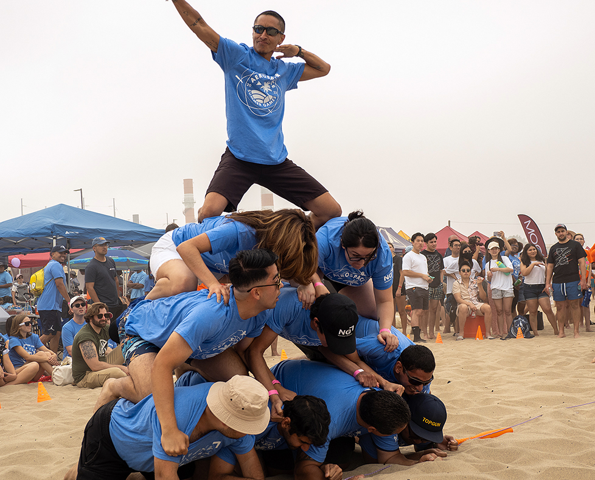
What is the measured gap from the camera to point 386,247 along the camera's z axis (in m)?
3.38

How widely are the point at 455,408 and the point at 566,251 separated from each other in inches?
201

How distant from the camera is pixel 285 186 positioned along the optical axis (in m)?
3.47

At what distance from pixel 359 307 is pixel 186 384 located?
1.35 metres

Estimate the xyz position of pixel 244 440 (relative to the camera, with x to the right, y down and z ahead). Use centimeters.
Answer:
(-27, 100, 246)

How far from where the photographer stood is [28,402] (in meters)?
5.13

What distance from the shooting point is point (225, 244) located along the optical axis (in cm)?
276

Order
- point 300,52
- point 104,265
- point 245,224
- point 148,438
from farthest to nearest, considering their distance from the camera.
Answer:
point 104,265, point 300,52, point 245,224, point 148,438

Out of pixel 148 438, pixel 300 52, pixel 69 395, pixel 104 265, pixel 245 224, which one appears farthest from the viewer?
pixel 104 265

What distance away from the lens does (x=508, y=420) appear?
369 cm

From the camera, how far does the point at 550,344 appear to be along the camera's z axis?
7129 millimetres

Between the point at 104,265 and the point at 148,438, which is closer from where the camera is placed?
the point at 148,438

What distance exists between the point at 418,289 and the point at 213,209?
569cm

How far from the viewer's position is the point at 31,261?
58.6ft

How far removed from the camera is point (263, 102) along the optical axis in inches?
132

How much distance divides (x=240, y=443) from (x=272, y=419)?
0.72 feet

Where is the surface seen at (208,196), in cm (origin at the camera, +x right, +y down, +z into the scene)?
(-60, -29, 328)

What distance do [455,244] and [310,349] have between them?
233 inches

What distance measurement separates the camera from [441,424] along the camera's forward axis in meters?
2.89

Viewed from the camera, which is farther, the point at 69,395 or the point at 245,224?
the point at 69,395

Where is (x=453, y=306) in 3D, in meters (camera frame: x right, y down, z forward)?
(2.78, 1.19, 8.77)

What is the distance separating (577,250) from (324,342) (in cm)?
667

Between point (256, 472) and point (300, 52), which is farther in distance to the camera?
point (300, 52)
